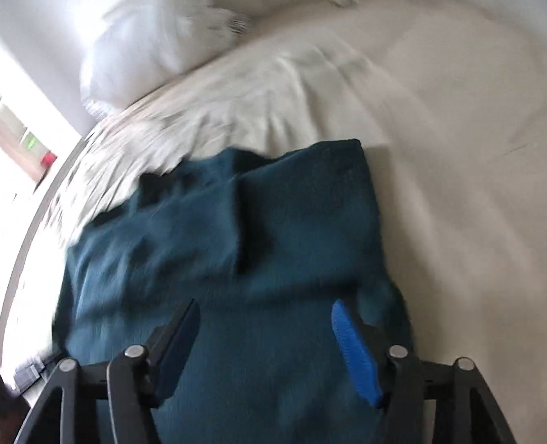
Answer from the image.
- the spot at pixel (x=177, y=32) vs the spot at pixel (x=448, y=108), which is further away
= spot at pixel (x=177, y=32)
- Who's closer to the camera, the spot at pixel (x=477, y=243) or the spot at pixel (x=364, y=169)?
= spot at pixel (x=477, y=243)
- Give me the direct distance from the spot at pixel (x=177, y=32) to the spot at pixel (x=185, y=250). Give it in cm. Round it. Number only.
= 91
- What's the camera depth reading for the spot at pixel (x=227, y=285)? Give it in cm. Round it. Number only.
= 20
